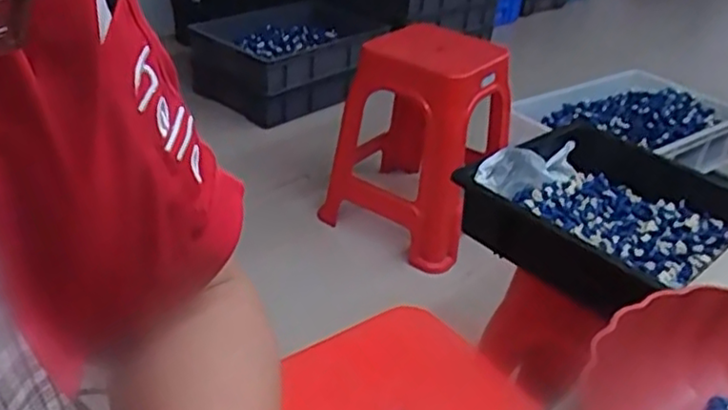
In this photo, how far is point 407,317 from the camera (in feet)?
2.734

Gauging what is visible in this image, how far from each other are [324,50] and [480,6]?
84.7 centimetres

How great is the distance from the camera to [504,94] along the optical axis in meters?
1.651

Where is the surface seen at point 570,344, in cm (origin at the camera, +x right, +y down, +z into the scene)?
(25.8, 17.4, 86.9)

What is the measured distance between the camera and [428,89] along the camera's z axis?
152.4 centimetres

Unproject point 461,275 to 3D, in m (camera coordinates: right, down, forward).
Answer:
(0.236, 0.169, 1.680)

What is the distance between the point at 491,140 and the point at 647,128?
0.494 m

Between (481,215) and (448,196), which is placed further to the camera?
(448,196)

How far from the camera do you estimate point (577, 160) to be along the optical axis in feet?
3.644

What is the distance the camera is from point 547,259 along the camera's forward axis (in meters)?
0.848

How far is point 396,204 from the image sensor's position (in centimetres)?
163.5

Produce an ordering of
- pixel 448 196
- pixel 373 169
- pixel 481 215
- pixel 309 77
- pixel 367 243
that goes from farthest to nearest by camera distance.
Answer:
1. pixel 309 77
2. pixel 373 169
3. pixel 367 243
4. pixel 448 196
5. pixel 481 215

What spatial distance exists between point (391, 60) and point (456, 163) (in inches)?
12.22

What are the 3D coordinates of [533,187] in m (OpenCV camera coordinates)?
(0.246, -0.026, 1.012)

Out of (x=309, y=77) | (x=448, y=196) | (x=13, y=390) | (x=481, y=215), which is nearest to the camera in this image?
(x=13, y=390)

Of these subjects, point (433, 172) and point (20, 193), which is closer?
point (20, 193)

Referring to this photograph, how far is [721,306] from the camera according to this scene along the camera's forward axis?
41.2 cm

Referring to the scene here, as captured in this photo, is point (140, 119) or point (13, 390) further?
point (140, 119)

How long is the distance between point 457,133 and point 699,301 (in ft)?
3.749

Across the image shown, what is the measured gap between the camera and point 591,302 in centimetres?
80.8

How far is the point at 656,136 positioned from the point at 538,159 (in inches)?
42.17

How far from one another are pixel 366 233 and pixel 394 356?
0.962 m

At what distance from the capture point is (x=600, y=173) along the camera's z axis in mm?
1080
